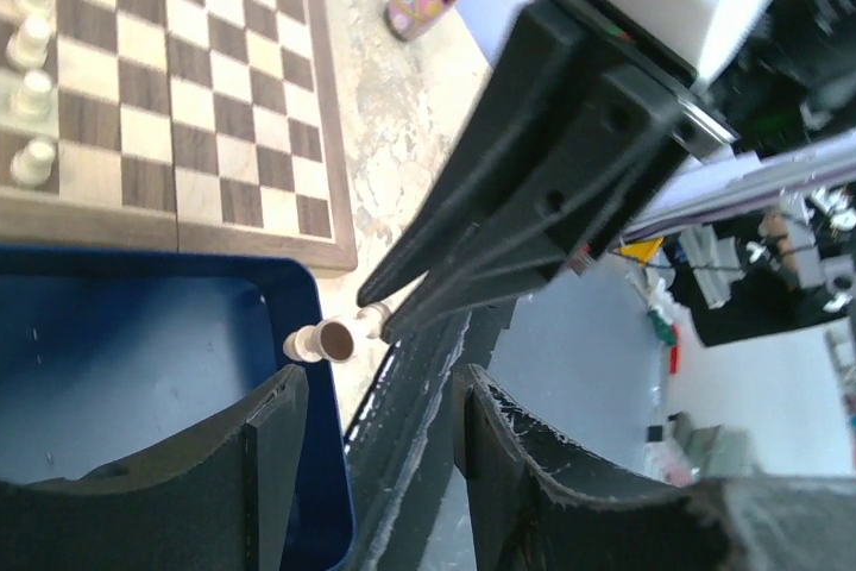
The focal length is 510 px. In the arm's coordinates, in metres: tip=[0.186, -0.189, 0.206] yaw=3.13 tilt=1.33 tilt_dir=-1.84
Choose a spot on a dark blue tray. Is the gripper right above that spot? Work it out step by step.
Dark blue tray: at (88, 347)
Going straight down, the gripper lands at: (147, 430)
Error right in the picture ≈ -0.031 m
Error up in the picture ≈ 0.041 m
Picture right, in the arm's axes = (cos(yaw), sin(yaw)) = (cos(3.13), sin(3.13)) = (-1.000, 0.012)
Picture up, in the arm's axes = (-sin(yaw), cos(yaw)) = (-0.012, -1.000)
Move = error right * picture right + error up * picture up = -0.031 * (-1.000, 0.012) + 0.041 * (-0.012, -1.000) = (0.031, -0.041) m
New position = tip + move = (0.186, -0.189) + (0.031, -0.041) = (0.217, -0.230) m
Length of the move = sqrt(0.031^2 + (-0.041)^2) = 0.051 m
Lined up (within 0.02 m)? 0.051 >= 0.02, so no
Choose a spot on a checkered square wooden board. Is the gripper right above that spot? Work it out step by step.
Checkered square wooden board: at (189, 125)
Going straight down, the gripper lands at: (147, 430)
Error right in the picture ≈ -0.014 m (measured parallel to the ground, though from here the point appears right of the landing spot)
Error up in the picture ≈ 0.183 m
Picture right, in the arm's axes = (cos(yaw), sin(yaw)) = (cos(3.13), sin(3.13)) = (-1.000, 0.012)
Picture up, in the arm's axes = (-sin(yaw), cos(yaw)) = (-0.012, -1.000)
Move = error right * picture right + error up * picture up = -0.014 * (-1.000, 0.012) + 0.183 * (-0.012, -1.000) = (0.012, -0.183) m
New position = tip + move = (0.186, -0.189) + (0.012, -0.183) = (0.198, -0.372) m
Length of the move = sqrt(0.012^2 + (-0.183)^2) = 0.183 m
Lined up (within 0.02 m)? 0.183 >= 0.02, so no
